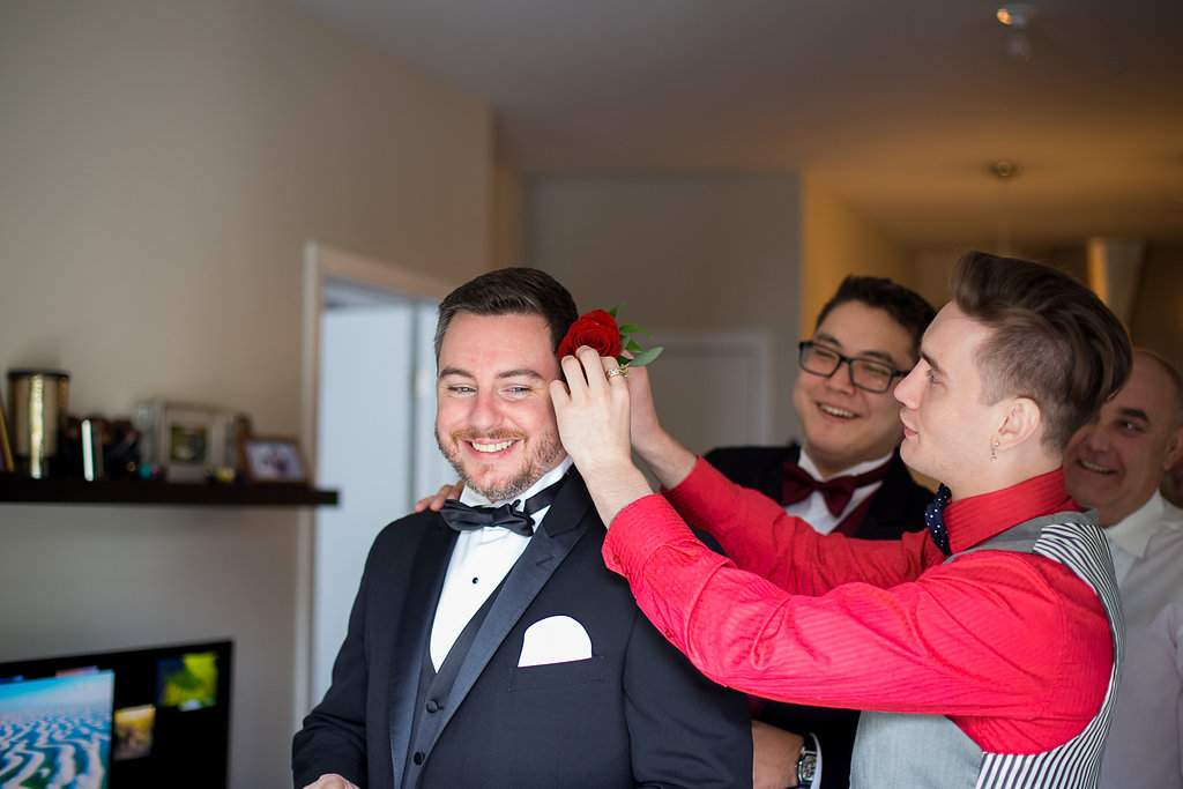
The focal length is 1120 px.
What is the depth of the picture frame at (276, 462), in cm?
416.8
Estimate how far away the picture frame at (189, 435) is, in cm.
377.5
